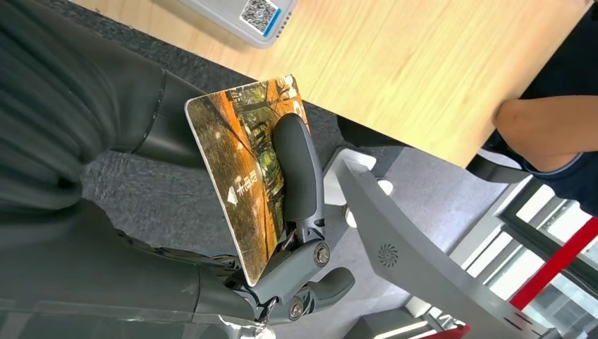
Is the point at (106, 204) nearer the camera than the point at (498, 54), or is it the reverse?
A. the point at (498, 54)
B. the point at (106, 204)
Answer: A.
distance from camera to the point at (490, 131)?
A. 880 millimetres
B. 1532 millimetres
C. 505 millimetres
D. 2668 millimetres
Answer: C.
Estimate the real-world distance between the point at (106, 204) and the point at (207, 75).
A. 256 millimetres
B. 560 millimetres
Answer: B.
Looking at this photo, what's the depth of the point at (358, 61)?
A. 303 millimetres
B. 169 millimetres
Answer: A.
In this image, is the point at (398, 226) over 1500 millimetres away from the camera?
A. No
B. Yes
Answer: A.
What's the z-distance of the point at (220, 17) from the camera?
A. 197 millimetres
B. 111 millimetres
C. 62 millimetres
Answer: A.
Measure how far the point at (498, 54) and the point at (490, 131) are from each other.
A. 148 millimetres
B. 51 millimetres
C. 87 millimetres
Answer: A.
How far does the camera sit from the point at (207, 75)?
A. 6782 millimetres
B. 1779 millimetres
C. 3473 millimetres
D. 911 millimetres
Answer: D.
